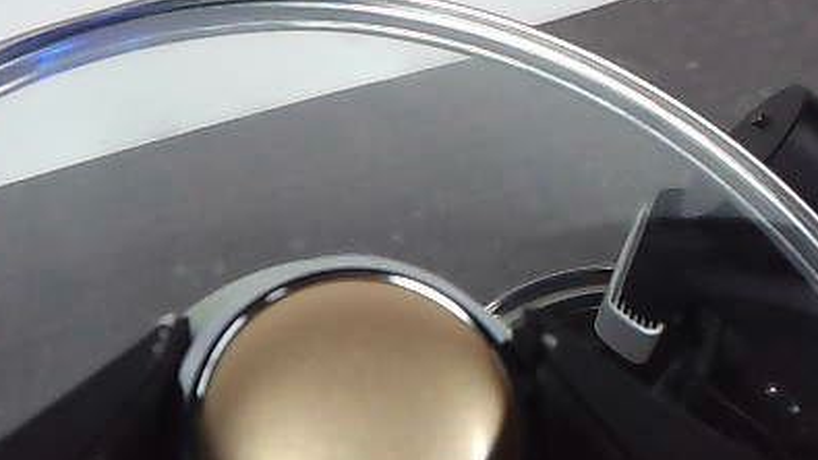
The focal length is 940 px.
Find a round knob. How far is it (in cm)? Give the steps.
Position in the image: (359, 442)
Opposite edges: (196, 453), (516, 428)
Span in pixels = √((516 - 196)² + (453 - 428)²) = 321 px
Physical span ≈ 3.7 cm
Depth = focal length × physical span / span in pixels = 940 × 3.7 / 321 = 10.8 cm
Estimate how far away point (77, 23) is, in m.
0.20
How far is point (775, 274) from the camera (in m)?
0.28
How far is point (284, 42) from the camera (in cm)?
89.1
